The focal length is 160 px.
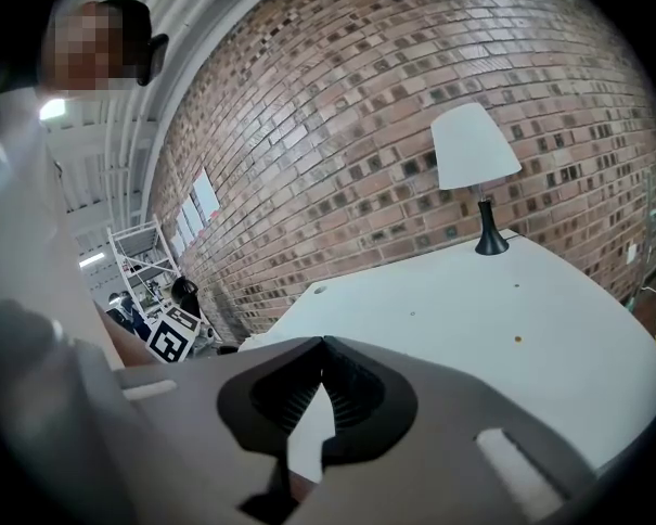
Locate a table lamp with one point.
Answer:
(475, 150)

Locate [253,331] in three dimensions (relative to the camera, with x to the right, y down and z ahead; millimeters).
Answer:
(-641, 600, 1276)

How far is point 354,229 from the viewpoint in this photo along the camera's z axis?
60.1 cm

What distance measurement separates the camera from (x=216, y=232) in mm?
954

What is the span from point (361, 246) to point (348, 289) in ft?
0.572

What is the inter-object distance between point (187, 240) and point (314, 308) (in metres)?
1.456

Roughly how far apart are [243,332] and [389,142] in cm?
173.2

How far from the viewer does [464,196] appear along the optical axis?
409mm

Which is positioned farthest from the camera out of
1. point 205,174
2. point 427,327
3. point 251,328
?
point 251,328

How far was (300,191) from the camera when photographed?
24.39 inches

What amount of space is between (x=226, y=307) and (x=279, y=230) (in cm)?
107.6

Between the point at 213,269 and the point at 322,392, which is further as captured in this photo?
the point at 213,269

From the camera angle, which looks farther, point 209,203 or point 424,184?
point 209,203

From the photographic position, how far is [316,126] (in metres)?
0.490

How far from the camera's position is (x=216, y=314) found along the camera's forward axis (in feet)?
4.971

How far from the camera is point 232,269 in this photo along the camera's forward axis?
1031 millimetres

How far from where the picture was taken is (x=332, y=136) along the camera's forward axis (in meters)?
0.487

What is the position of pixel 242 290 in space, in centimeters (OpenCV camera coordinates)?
(-61.0, 20.1, 107.5)
